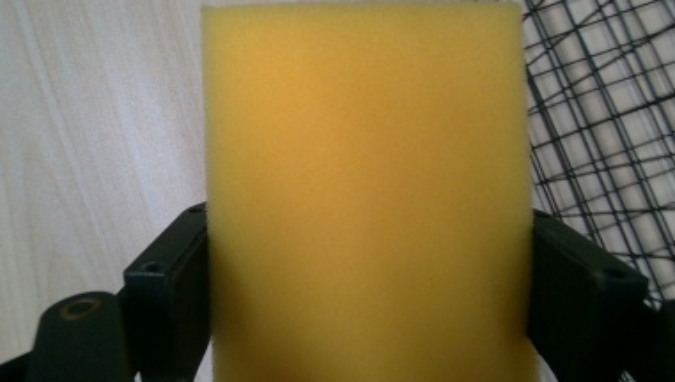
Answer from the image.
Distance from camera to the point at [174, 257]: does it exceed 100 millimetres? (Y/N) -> N
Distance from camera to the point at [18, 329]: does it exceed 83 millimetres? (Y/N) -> Y
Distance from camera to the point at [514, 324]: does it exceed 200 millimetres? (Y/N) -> N
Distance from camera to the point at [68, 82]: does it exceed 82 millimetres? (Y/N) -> Y
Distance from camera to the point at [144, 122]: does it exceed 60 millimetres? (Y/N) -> Y
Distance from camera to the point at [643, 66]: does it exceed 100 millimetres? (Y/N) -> Y
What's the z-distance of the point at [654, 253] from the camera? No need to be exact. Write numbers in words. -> one hundred fifty-two millimetres
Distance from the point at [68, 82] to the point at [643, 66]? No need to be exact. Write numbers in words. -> two hundred thirty-one millimetres
